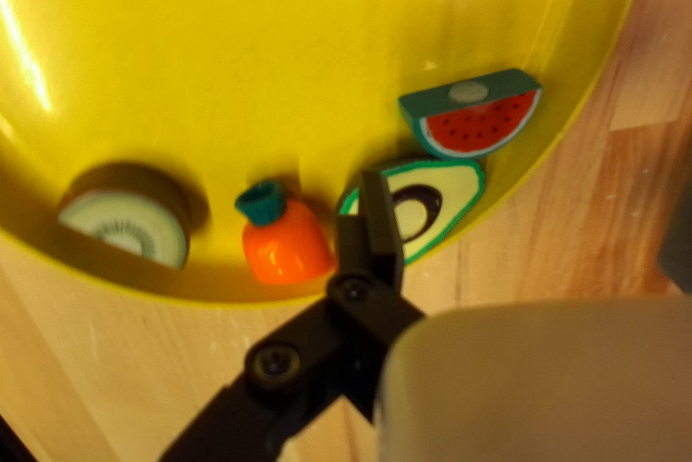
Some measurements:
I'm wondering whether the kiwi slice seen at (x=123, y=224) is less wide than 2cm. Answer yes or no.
no
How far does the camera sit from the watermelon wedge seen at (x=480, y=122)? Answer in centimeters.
~19.3cm
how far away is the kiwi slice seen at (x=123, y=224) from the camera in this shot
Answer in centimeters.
~18.9cm
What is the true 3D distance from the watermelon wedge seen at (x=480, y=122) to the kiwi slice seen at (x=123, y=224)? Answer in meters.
~0.142m
